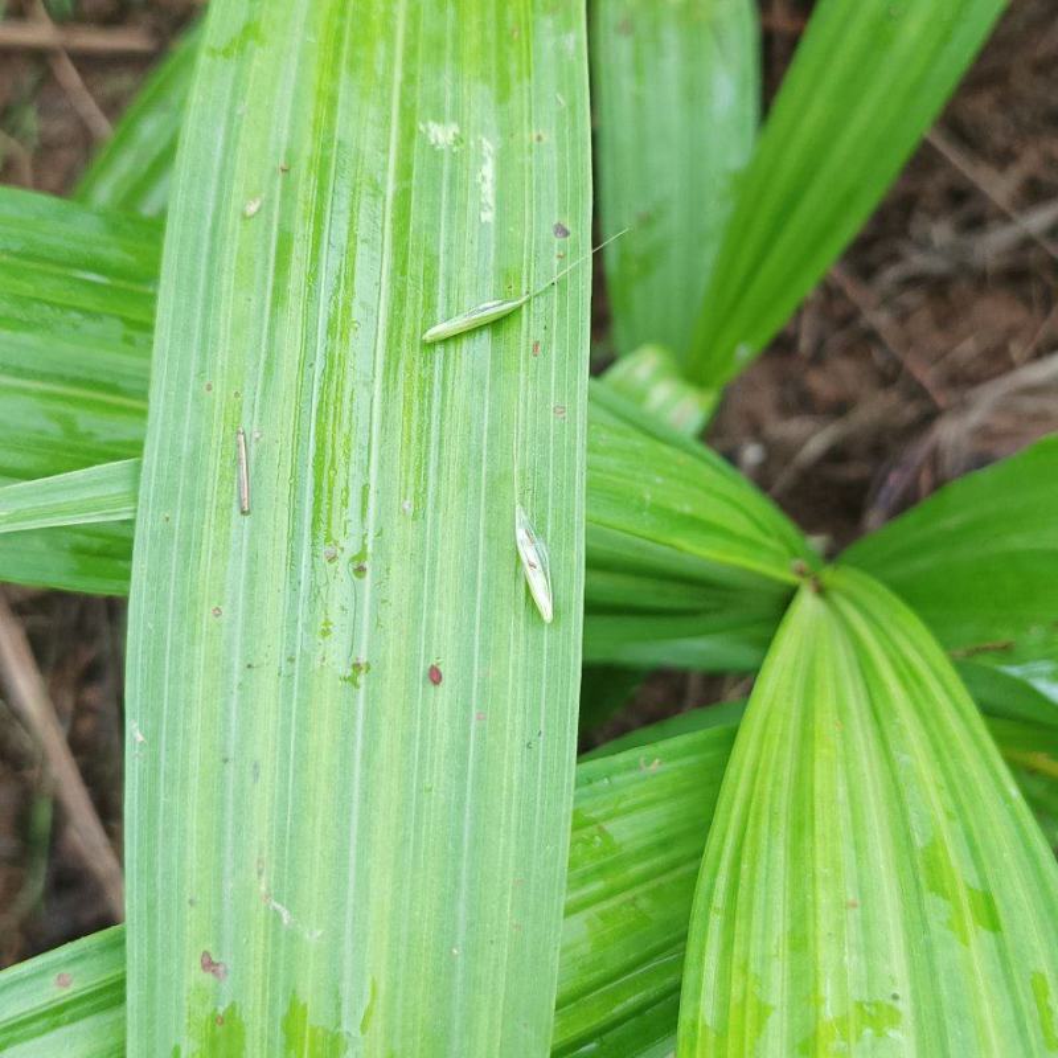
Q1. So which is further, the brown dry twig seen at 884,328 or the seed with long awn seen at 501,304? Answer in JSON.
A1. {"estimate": "brown dry twig"}

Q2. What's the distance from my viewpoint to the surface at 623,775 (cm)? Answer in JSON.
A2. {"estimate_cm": 11.5}

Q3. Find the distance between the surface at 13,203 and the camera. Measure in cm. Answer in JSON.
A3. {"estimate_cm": 11.4}

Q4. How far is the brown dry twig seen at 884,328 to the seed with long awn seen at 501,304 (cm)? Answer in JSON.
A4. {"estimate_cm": 8.9}

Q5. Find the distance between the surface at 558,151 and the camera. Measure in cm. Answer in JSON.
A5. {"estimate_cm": 10.6}

